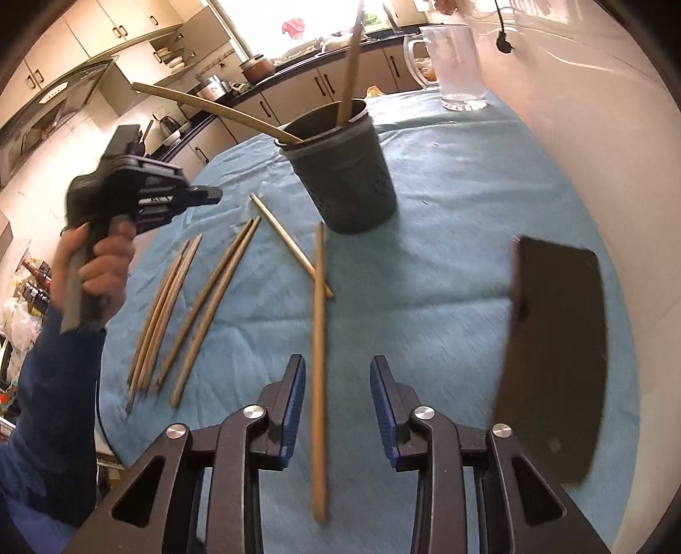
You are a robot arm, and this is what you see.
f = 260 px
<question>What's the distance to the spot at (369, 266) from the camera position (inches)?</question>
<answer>Approx. 8.1 inches</answer>
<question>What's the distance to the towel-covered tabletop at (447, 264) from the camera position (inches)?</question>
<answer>Approx. 7.1 inches</answer>
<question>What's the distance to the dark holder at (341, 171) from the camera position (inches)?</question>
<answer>Approx. 7.0 inches</answer>
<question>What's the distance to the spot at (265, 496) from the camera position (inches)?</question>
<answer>Approx. 5.3 inches</answer>
